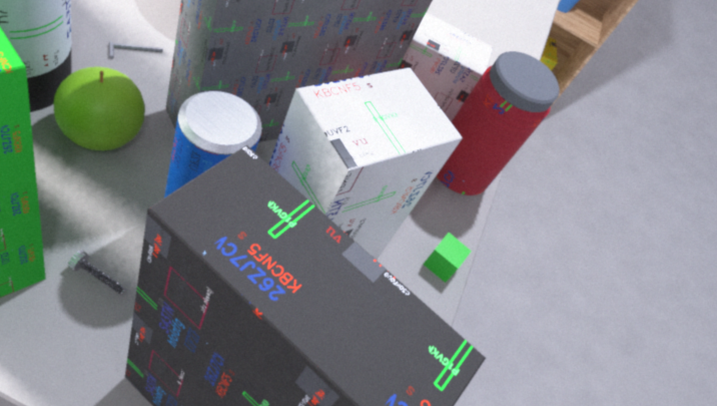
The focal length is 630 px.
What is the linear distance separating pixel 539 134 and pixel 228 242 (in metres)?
1.571

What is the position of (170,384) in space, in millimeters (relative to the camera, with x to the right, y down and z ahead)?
(-110, 107, 373)

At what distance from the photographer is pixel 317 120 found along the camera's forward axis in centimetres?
38.4

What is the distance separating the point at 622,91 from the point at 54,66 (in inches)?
73.90

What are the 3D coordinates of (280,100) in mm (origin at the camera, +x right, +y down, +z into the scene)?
(-67, -88, 540)

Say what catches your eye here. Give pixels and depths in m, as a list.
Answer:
- bolt (82, 263): 0.449 m
- box (365, 151): 0.382 m
- cube (447, 258): 0.539 m
- jar (498, 120): 0.540 m

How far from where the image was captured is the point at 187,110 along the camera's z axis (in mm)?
397

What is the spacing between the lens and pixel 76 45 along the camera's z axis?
0.572m

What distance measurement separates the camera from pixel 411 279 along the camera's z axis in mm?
547

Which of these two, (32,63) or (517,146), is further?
(517,146)

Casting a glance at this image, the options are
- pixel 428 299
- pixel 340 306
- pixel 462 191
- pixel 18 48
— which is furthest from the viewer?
pixel 462 191

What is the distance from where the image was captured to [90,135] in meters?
0.480

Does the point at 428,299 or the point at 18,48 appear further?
the point at 428,299

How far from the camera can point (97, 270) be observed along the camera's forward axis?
44.9 cm

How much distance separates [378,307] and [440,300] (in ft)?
0.905

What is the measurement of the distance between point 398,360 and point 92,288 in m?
0.276

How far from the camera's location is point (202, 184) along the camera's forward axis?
0.284 metres

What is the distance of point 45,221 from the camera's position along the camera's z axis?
46.8 cm
